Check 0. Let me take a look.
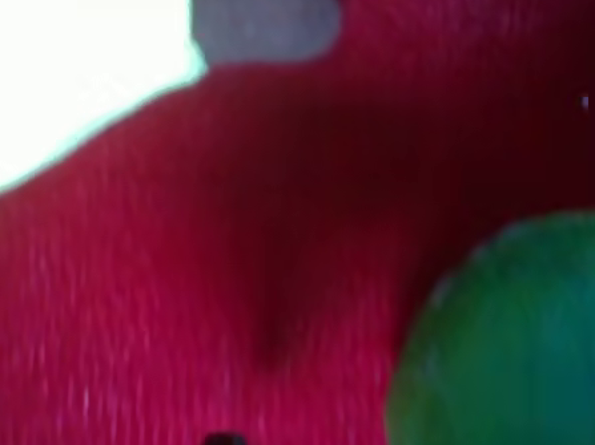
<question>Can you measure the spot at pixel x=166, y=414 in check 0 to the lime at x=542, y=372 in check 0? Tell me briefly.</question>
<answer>About 7.5 centimetres, straight-line.</answer>
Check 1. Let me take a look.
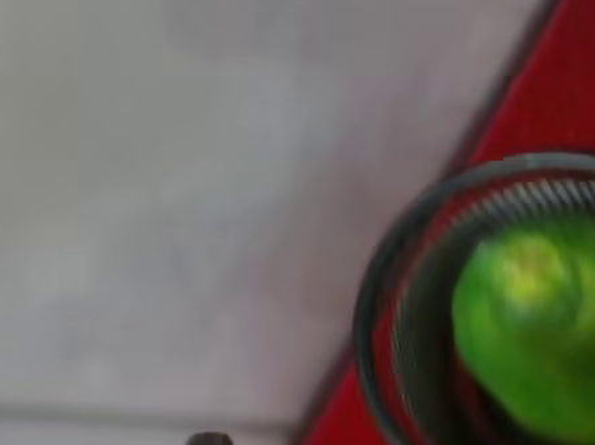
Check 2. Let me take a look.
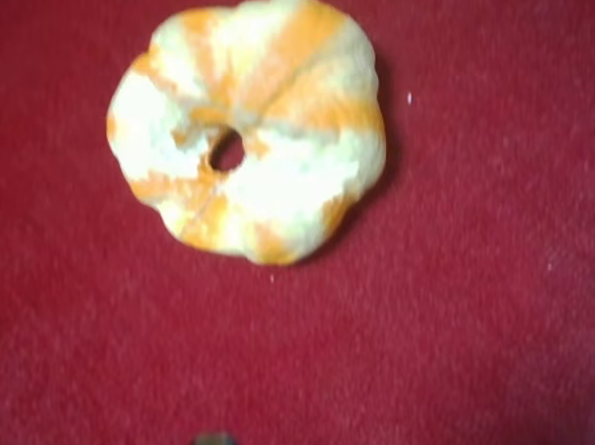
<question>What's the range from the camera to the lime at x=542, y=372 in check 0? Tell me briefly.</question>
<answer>9.8 centimetres from the camera.</answer>
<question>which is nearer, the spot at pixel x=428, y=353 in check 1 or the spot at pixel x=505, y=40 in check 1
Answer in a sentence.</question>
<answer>That would be the spot at pixel x=428, y=353 in check 1.</answer>
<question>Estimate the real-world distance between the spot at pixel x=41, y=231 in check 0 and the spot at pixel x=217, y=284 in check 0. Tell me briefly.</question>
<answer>Roughly 3.3 centimetres.</answer>
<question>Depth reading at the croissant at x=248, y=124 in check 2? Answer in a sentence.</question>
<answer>The croissant at x=248, y=124 in check 2 sits about 30.0 centimetres away.</answer>
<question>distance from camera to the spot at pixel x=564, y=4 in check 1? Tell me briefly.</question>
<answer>Estimated at 27.4 centimetres.</answer>
